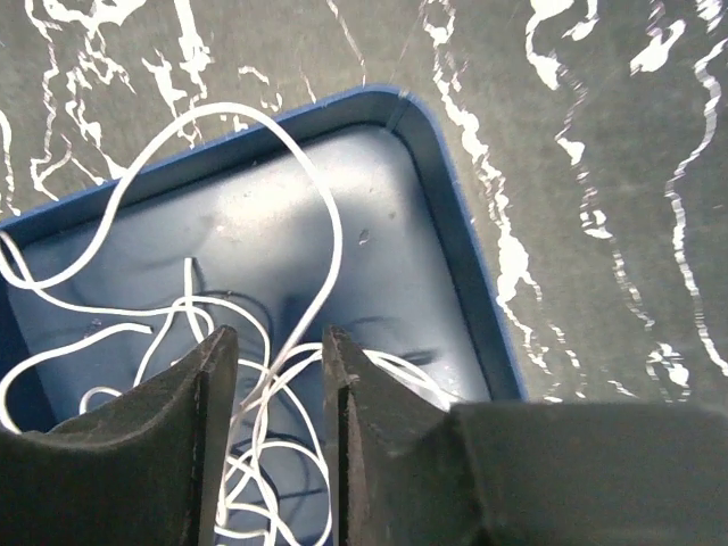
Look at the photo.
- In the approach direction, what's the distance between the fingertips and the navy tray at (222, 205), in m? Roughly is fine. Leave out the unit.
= 0.07
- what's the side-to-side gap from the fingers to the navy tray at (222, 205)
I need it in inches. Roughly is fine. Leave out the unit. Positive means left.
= 1
